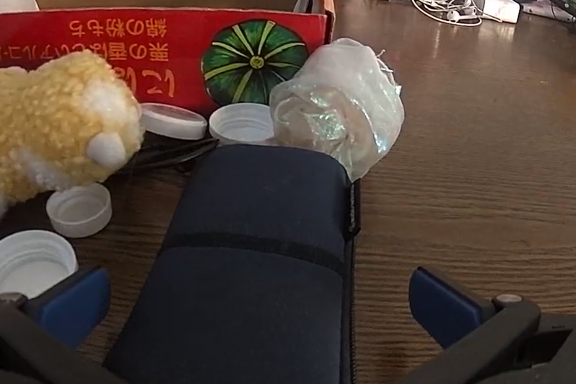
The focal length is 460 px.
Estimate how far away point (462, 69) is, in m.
0.374
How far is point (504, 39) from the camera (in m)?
0.467
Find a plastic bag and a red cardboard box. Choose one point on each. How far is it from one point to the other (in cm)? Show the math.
Plastic bag: at (340, 106), depth ≈ 20.5 cm
Red cardboard box: at (199, 30), depth ≈ 23.9 cm
Gap in the image plane ≈ 8.2 cm
Depth gap = 23.9 - 20.5 = 3.4 cm
Distance = √(gap in the image plane² + depth gap²) = √(8.2² + 3.4²) = 8.9 cm
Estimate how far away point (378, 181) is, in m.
0.235
